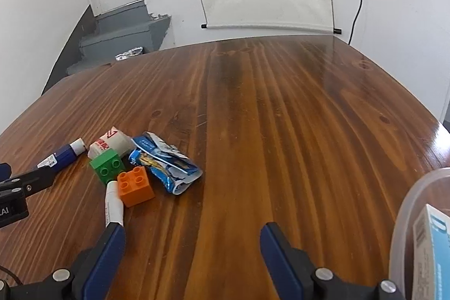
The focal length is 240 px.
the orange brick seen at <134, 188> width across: 1.3 in.
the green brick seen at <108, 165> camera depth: 10.0 in.
